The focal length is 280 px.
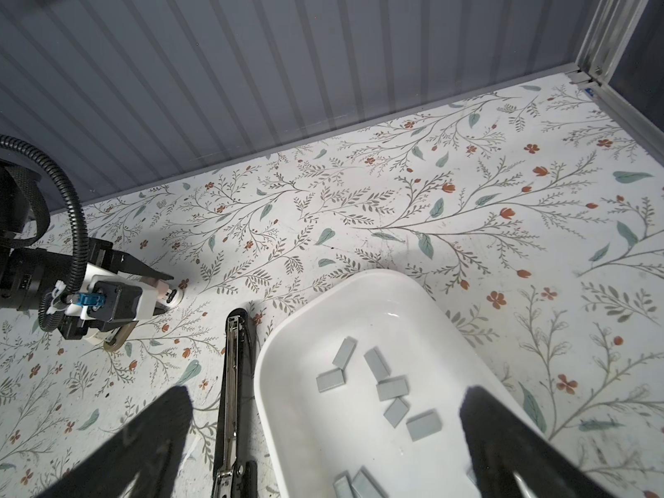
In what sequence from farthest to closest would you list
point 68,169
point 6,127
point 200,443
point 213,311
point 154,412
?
1. point 68,169
2. point 6,127
3. point 213,311
4. point 200,443
5. point 154,412

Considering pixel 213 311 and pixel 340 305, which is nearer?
pixel 340 305

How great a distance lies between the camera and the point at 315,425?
0.851ft

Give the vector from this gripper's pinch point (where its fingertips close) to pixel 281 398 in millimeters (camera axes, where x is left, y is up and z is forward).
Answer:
(42, -75, 153)

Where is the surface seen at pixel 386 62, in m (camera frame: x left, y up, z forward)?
(-0.087, 0.282, 0.446)

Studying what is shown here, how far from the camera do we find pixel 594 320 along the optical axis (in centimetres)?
25.3

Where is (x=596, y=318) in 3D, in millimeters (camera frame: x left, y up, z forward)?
(-233, -58, 253)

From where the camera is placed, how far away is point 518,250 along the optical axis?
30.2 cm

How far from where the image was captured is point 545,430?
22.4 cm

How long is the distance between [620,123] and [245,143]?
575 mm

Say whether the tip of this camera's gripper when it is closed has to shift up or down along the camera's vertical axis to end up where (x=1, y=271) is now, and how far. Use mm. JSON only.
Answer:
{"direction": "up", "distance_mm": 29}

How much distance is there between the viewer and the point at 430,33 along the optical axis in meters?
0.417

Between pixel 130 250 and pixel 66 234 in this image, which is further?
pixel 66 234

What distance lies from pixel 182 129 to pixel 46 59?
0.658ft

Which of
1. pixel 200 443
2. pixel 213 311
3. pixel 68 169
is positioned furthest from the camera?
pixel 68 169

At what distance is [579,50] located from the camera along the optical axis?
44.6 cm

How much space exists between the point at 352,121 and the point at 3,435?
66.1cm

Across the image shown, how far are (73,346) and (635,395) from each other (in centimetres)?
62.9

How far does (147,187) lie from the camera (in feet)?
1.864

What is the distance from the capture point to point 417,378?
0.261 m

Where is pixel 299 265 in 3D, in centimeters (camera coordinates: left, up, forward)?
(4.3, -2.0, 36.7)

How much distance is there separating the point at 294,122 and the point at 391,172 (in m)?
0.225

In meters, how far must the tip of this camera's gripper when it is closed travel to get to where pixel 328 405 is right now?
0.195

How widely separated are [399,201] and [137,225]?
1.544 feet

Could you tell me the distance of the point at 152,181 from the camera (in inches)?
24.34

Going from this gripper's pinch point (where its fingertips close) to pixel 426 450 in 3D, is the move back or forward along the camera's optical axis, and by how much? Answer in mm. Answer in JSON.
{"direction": "forward", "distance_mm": 137}

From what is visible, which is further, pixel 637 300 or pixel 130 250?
pixel 130 250
